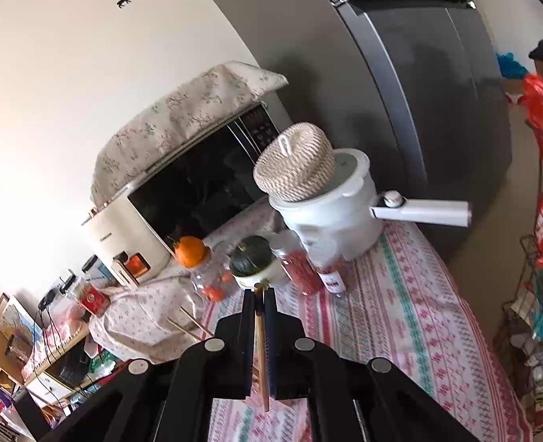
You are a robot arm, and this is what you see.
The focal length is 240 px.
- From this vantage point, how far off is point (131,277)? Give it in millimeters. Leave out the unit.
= 673
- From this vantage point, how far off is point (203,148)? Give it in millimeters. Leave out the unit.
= 616
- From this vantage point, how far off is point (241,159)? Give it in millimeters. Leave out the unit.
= 663
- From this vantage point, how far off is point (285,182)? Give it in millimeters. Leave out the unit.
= 434
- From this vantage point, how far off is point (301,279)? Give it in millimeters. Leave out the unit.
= 493
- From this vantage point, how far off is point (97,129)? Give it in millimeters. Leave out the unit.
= 747
